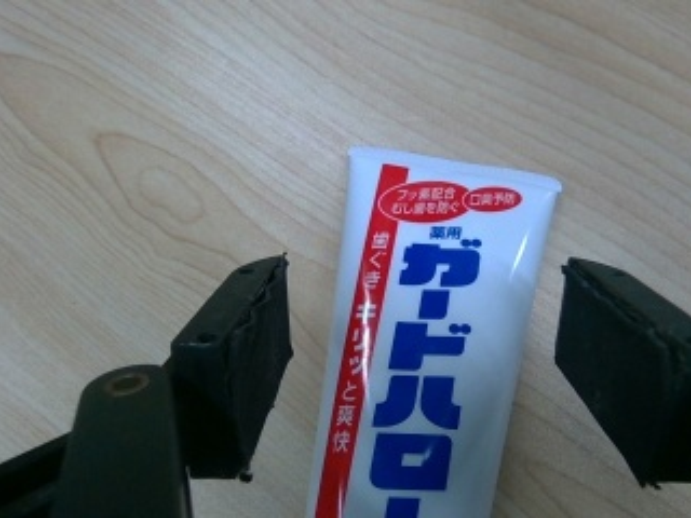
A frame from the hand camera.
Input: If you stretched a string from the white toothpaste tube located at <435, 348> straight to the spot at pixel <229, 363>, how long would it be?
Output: 2.3 inches
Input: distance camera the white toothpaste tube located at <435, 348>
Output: 4.5 inches
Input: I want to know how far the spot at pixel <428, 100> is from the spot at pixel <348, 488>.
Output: 4.4 inches
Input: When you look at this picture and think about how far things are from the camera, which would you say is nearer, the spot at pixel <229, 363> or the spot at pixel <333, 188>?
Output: the spot at pixel <229, 363>
